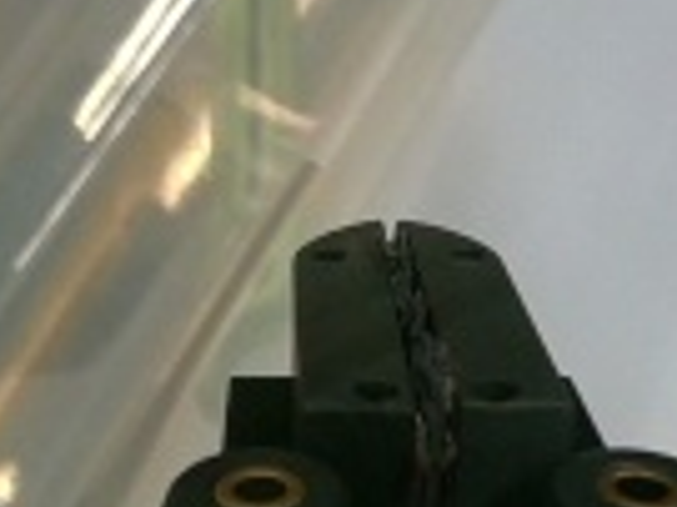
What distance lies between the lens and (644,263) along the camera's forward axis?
374 millimetres

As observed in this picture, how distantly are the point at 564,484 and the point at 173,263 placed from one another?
22.7 centimetres

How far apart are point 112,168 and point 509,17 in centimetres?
22.0

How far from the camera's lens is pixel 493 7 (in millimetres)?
425

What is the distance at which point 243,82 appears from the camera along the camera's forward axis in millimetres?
300

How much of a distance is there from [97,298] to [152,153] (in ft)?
0.12

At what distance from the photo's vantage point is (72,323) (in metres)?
0.26

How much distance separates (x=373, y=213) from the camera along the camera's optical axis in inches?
15.31

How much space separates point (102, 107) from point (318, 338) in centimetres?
15.2

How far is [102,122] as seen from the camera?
0.774 feet

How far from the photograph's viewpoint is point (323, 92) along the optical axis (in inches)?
14.62

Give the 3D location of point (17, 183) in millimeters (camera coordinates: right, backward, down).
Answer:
(-64, -213, -14)

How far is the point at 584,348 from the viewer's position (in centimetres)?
36.2

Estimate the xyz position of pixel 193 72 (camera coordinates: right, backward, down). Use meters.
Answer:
(-0.036, -0.269, -0.044)

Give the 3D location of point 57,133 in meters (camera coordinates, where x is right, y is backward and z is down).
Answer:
(-0.058, -0.220, -0.024)

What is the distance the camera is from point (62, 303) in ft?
0.82

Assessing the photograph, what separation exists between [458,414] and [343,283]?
0.03m

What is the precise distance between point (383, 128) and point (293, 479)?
33.3cm
